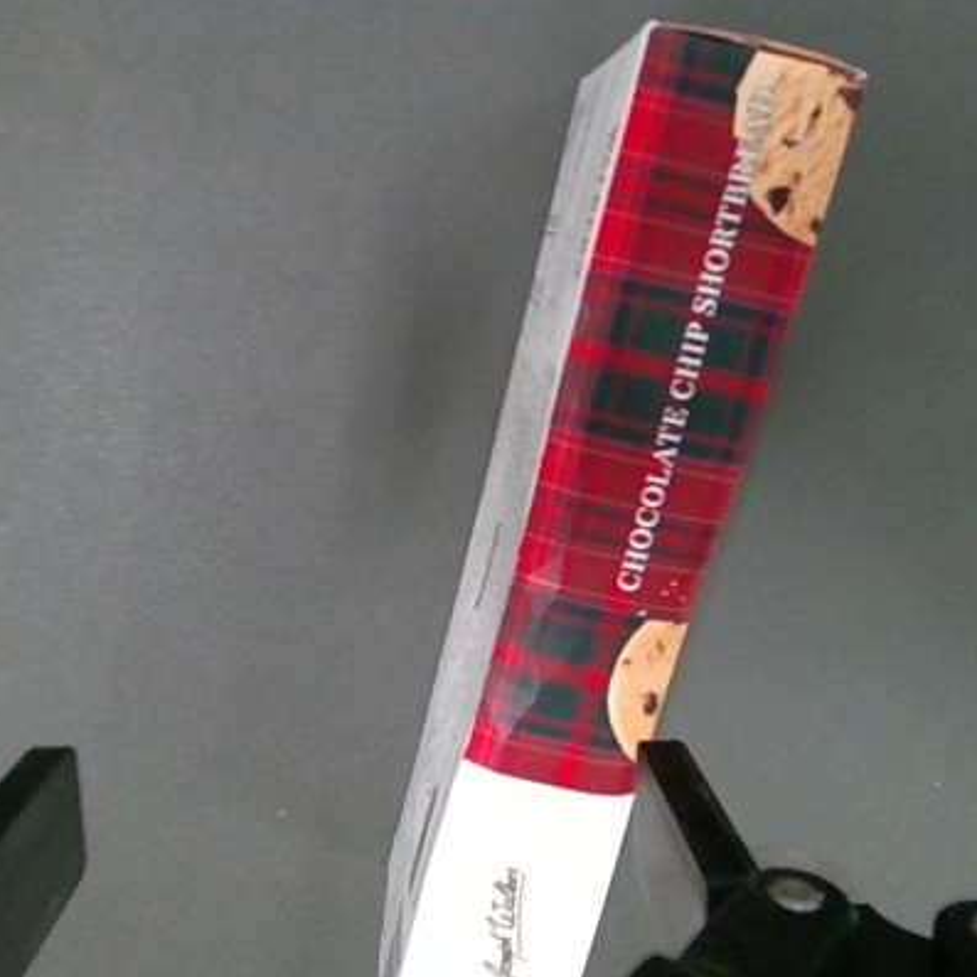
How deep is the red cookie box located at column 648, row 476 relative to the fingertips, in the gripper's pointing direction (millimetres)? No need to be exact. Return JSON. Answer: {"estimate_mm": 9}
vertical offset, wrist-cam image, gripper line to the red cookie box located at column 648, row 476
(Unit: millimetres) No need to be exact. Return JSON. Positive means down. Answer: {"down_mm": -45}
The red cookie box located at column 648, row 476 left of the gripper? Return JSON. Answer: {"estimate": false}
